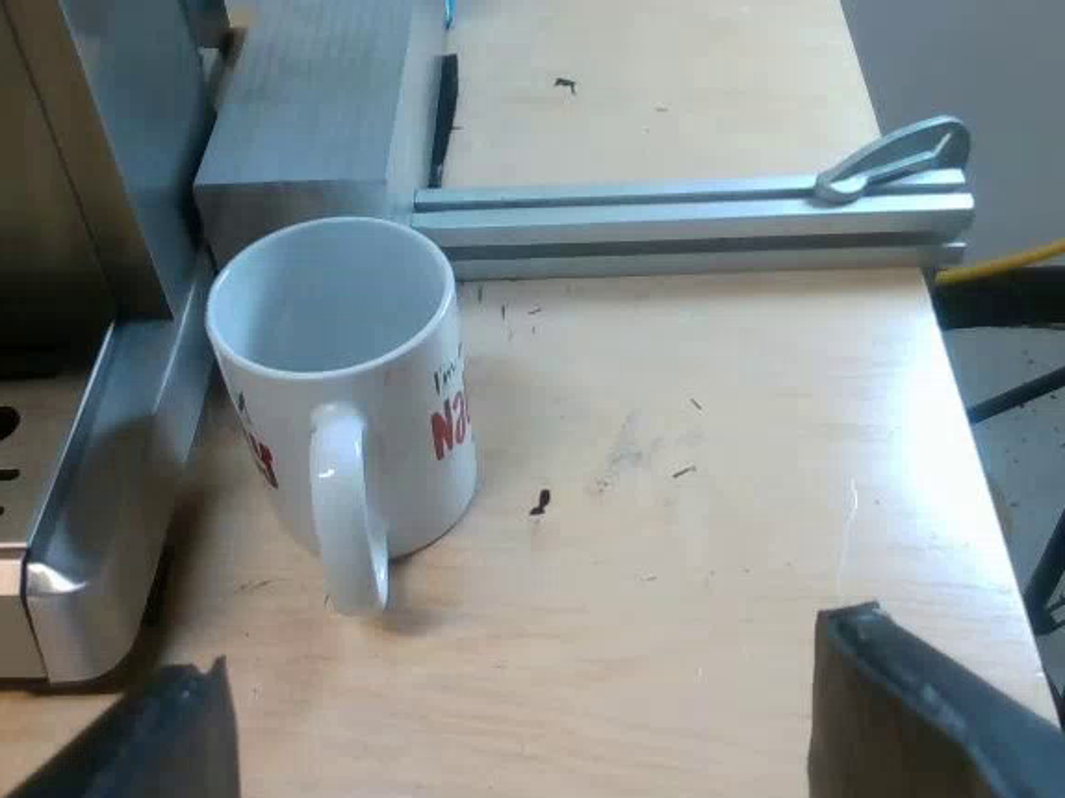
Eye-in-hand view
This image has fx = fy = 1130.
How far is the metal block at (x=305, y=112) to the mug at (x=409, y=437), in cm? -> 18cm.
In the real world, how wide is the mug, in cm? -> 8cm.
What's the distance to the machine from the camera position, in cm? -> 36cm.
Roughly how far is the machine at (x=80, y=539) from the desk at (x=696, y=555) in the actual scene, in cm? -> 21cm.
